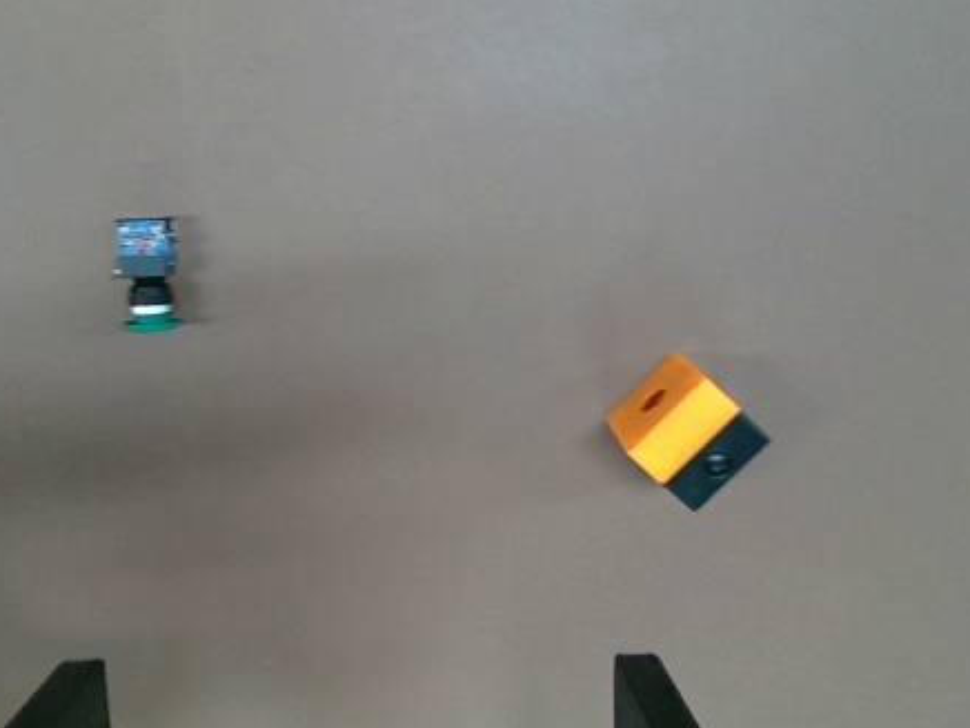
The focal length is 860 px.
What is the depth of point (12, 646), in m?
0.691
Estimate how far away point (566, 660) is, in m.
0.697
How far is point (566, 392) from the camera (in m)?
0.639
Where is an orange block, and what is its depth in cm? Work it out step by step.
Pixel: (677, 410)
Edge pixels: (630, 457), (709, 378)
Size in the image = √((709 − 630)² + (457 − 378)²) = 112 px
True size ≈ 7.2 cm
Depth = focal length × true size ÷ size in the image = 860 × 7.2 ÷ 112 = 55.3 cm
